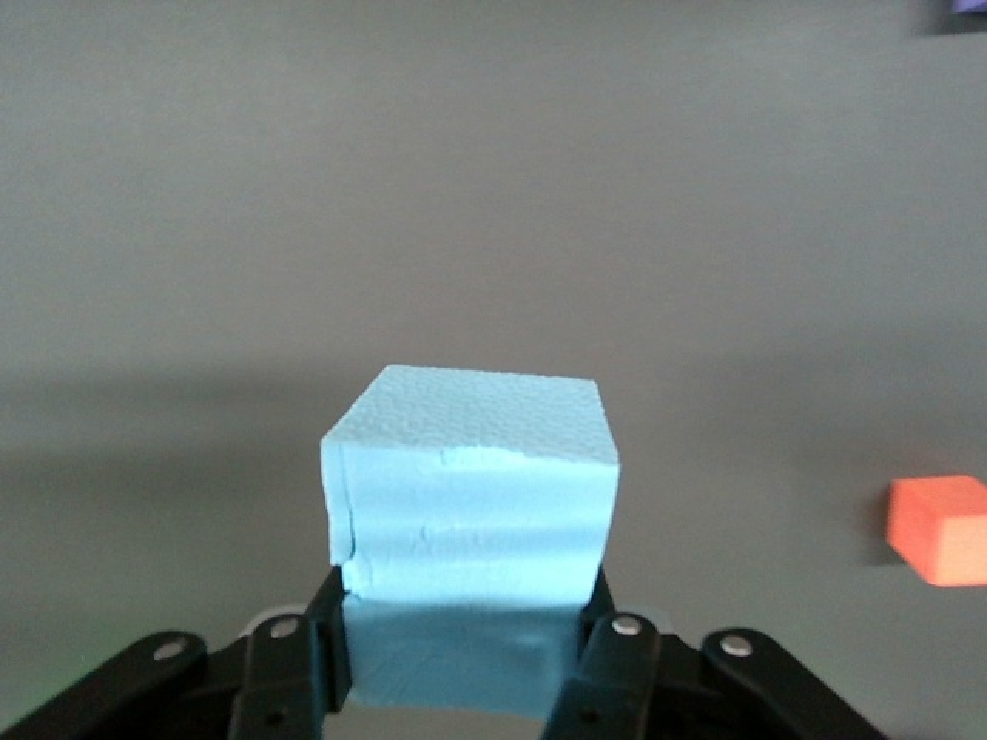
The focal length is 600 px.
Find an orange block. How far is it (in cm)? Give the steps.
Pixel: (936, 520)
Edges: (936, 478), (936, 585)
Size in pixels = 585 - 478 = 107 px
True size ≈ 8.6 cm
Depth = focal length * true size / size in pixels = 600 * 8.6 / 107 = 48.2 cm
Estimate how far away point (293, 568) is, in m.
0.561
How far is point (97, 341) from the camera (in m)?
0.504
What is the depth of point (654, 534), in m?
0.532
